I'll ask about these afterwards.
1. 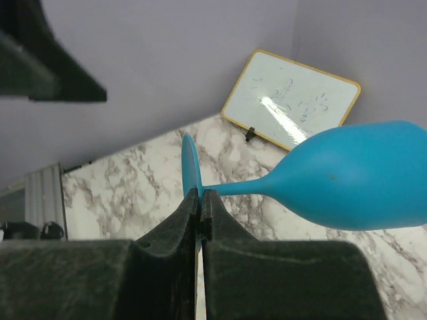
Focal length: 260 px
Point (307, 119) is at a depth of 65cm.
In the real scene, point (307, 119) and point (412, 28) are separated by 26cm, point to point.
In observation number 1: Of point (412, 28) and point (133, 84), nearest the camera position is point (412, 28).
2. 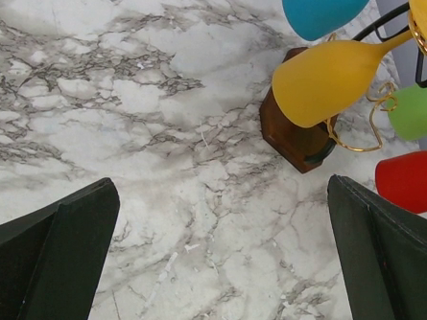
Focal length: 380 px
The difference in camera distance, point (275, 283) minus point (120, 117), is 7cm.
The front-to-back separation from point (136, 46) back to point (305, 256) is 8cm.
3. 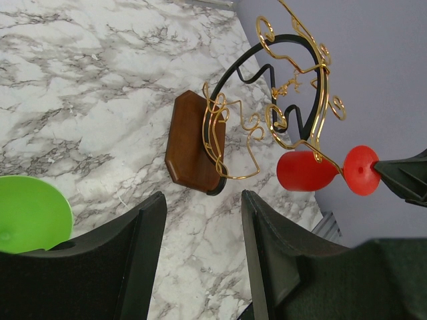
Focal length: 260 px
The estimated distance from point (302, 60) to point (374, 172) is 49cm.
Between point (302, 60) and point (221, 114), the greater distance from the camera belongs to point (302, 60).
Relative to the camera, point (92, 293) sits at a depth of 6cm.
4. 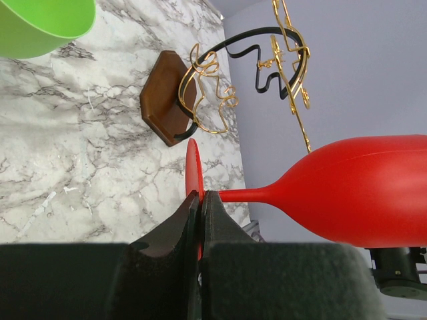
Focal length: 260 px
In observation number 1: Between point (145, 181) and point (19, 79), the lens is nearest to point (19, 79).
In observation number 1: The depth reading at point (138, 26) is 56cm.
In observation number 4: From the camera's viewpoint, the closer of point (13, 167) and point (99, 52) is point (13, 167).
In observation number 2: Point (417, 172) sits 46cm from the camera.
